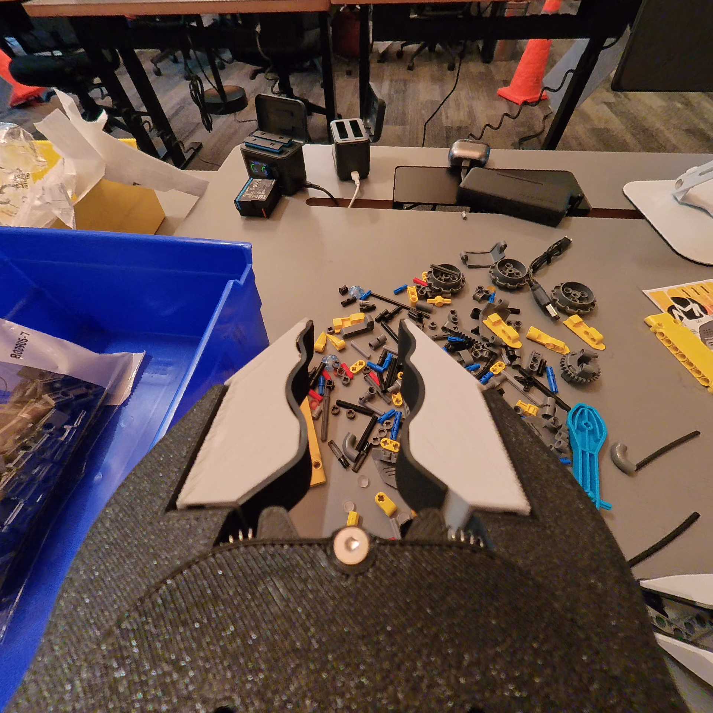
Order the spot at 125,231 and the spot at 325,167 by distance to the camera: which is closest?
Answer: The spot at 125,231
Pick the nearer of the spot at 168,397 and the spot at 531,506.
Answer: The spot at 531,506
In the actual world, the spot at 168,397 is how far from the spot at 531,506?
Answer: 271 mm
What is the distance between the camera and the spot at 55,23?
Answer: 1468 mm
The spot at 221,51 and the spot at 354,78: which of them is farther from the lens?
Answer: The spot at 221,51
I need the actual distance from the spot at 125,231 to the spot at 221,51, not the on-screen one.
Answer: 4424 mm
